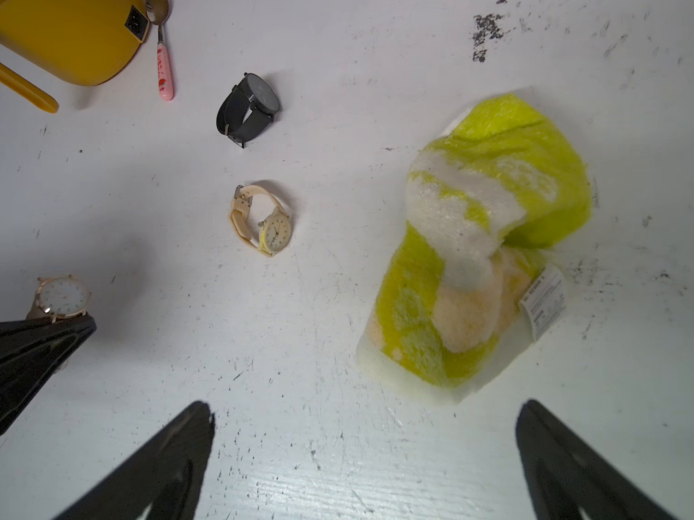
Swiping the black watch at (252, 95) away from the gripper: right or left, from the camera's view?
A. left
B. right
A.
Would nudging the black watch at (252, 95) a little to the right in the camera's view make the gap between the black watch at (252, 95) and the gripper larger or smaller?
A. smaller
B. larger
A.
